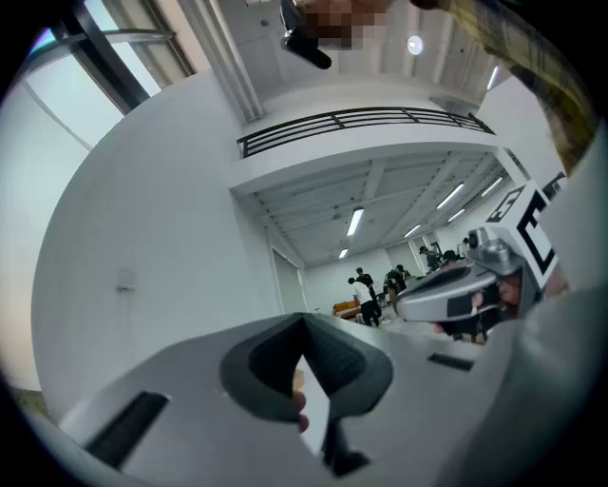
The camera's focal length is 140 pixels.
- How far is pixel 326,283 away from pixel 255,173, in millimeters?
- 4488 millimeters
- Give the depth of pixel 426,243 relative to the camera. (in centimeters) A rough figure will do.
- 474 centimeters
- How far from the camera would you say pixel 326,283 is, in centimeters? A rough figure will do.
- 508 centimeters
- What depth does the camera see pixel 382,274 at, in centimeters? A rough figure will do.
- 484 centimeters
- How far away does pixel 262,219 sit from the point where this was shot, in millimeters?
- 2312 millimeters
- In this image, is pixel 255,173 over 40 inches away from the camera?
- yes
